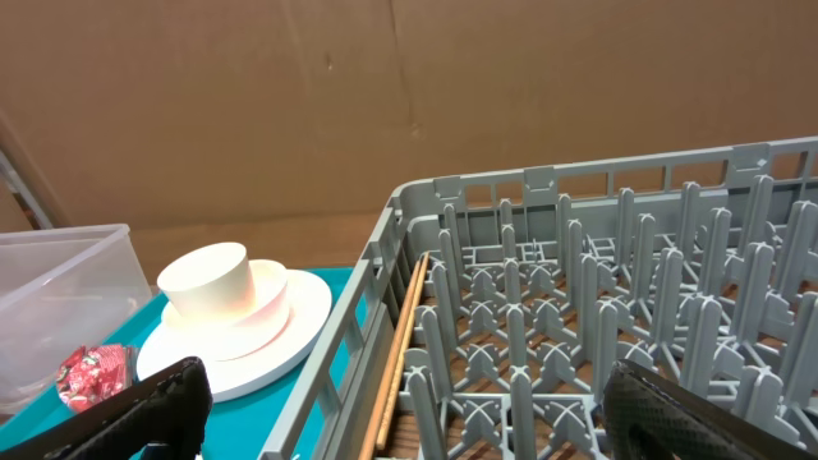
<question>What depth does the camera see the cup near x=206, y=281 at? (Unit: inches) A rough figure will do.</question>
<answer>around 14 inches</answer>
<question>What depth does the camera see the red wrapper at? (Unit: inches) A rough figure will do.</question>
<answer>around 15 inches</answer>
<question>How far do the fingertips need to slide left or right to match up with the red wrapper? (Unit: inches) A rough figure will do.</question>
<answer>11 inches left</answer>
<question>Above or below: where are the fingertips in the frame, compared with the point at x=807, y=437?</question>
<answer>above</answer>
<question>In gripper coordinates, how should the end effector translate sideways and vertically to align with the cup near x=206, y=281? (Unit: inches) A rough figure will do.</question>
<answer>7 inches left / 5 inches down</answer>
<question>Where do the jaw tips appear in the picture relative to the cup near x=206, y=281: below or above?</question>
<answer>below</answer>
